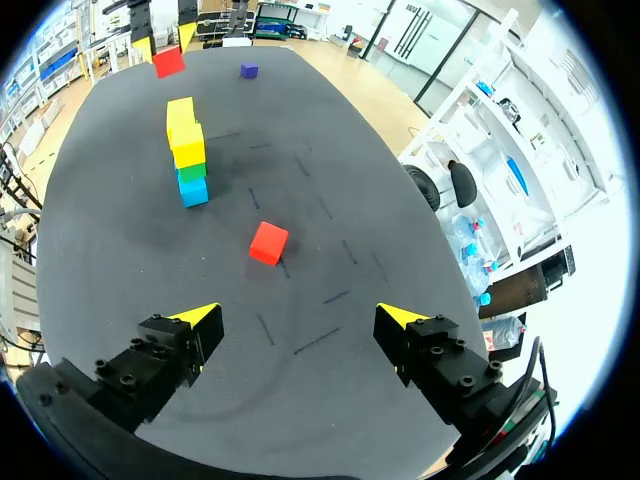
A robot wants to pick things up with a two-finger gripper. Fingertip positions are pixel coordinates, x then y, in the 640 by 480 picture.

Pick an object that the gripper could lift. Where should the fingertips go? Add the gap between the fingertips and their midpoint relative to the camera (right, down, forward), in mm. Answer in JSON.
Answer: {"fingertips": [[162, 148], [206, 136]], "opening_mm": 53, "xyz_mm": [-133, -100, 188]}

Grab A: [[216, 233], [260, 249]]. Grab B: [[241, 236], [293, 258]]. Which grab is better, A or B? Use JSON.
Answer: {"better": "B", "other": "finger_hits_object"}

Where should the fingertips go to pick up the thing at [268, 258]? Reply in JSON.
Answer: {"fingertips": [[245, 238], [289, 256]]}

